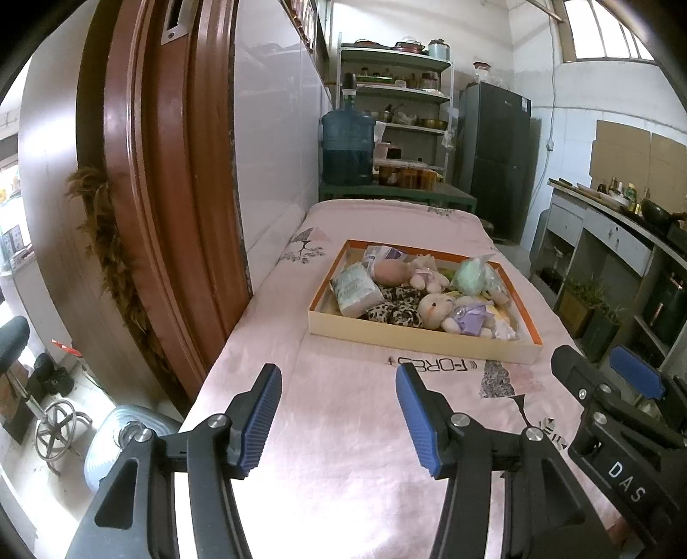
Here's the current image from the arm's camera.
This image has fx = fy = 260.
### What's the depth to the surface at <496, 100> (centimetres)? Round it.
143 cm.

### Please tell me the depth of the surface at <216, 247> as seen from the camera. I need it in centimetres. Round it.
27 cm.

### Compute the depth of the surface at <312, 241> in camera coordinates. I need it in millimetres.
559 mm.

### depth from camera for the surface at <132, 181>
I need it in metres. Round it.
0.19 m.

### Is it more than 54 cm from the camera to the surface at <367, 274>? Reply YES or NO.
NO.

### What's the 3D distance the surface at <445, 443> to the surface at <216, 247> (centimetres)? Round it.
28 cm.

